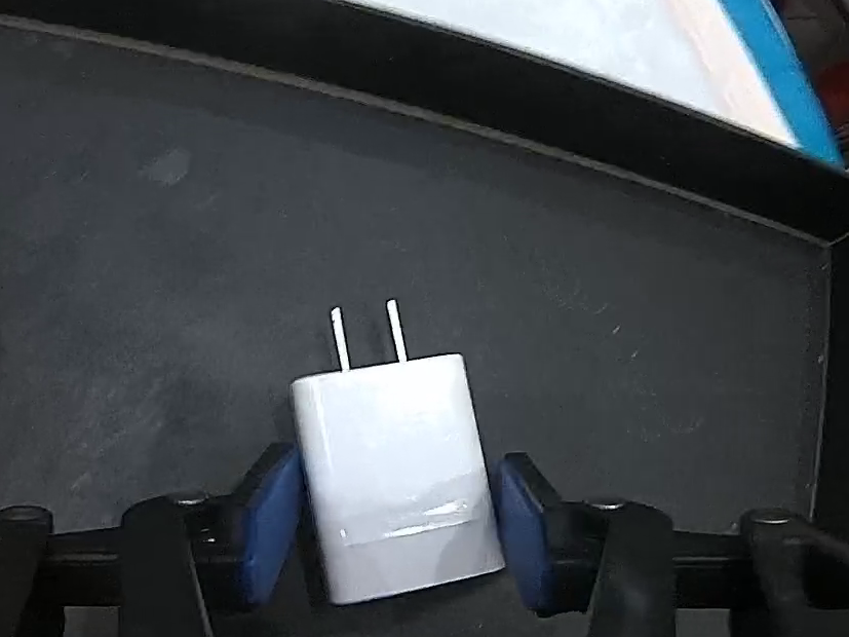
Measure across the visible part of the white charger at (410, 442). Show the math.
Actual size ≈ 3.2 cm
Endpoints: (305, 463), (476, 429)
Size in pixels = √((476 - 305)² + (463 - 429)²) = 174 px
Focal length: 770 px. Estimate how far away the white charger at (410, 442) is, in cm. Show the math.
Distance from the camera = focal length × actual size / size in pixels = 770 × 3.2 / 174 = 14.2 cm
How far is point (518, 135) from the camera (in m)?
0.190
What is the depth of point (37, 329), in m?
0.159
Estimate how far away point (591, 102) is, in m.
0.173
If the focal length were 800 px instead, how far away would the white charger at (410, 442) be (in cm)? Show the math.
Distance from the camera = focal length × actual size / size in pixels = 800 × 3.2 / 174 = 14.7 cm
